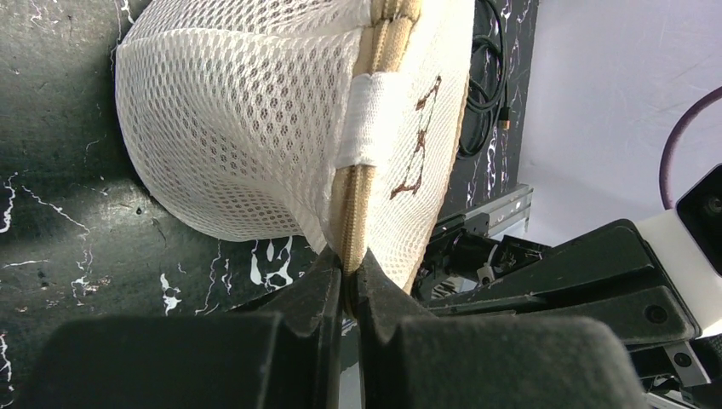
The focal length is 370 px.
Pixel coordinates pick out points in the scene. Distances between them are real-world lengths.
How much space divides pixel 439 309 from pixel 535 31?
57.9cm

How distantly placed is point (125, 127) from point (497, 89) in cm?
44.5

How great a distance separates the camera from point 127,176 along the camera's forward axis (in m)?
0.207

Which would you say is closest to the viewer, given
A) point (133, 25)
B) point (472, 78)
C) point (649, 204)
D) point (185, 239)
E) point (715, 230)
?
point (715, 230)

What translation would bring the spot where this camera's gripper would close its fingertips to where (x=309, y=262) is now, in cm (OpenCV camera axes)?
(-3.7, 3.0, 17.5)

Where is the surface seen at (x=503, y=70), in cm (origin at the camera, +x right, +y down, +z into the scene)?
(20.0, -18.5, 49.1)

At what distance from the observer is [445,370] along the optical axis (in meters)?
0.031

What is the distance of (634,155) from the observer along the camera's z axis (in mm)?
571

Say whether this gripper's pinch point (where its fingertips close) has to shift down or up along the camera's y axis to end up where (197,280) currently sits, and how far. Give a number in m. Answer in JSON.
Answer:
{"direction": "down", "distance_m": 0.032}

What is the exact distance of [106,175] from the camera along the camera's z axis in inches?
7.84

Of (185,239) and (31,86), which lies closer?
(31,86)

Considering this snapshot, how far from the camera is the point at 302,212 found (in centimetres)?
13.4

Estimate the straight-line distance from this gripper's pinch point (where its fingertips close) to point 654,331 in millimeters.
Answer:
136

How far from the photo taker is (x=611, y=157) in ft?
1.944

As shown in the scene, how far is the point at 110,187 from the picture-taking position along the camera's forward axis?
0.202 m

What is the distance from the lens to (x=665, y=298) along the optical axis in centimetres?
15.8

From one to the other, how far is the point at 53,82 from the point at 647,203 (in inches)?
28.78

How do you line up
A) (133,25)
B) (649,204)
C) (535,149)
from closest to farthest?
(133,25) < (649,204) < (535,149)

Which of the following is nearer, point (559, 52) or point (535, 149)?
point (559, 52)

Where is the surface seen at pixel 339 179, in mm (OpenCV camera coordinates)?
(-4, -8, 107)

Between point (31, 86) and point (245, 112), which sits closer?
point (245, 112)

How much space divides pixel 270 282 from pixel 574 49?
60.8 centimetres

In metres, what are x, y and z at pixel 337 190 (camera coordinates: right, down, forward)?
(-0.005, -0.005, 0.108)

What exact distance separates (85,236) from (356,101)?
181 mm

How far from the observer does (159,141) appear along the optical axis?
0.539 feet

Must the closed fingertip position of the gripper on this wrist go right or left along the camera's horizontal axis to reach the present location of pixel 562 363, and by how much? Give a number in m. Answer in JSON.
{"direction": "right", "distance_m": 0.020}

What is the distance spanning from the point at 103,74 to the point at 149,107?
0.059m
